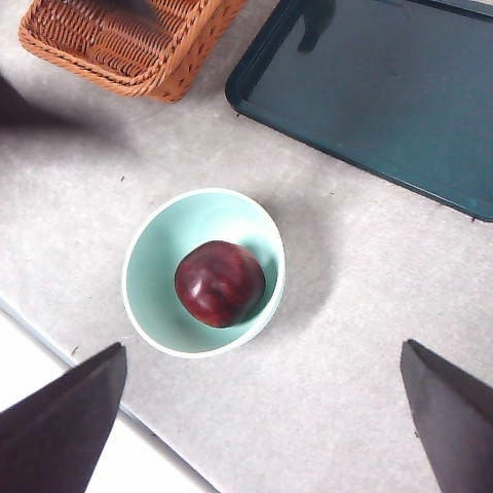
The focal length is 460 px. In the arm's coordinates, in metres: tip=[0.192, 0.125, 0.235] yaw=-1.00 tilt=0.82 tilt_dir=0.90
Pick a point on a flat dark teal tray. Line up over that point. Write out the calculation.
Flat dark teal tray: pixel (419, 92)
Spot straight below the gripper: (368, 406)
Error right in the image ≈ 0.059 m
Error up in the image ≈ 0.231 m
Image right, in the arm's axes = (cos(yaw), sin(yaw)) = (cos(-1.00), sin(-1.00)) = (0.540, -0.841)
Image up, in the arm's axes = (-sin(yaw), cos(yaw)) = (0.841, 0.540)
Move = error right * image right + error up * image up = 0.059 * (0.540, -0.841) + 0.231 * (0.841, 0.540) = (0.226, 0.075) m
Target = tip + move = (0.192, 0.125) + (0.226, 0.075) = (0.418, 0.200) m
Length of the move = sqrt(0.226^2 + 0.075^2) = 0.238 m
Lined up to begin with (within 0.02 m)? 0.238 >= 0.02, so no
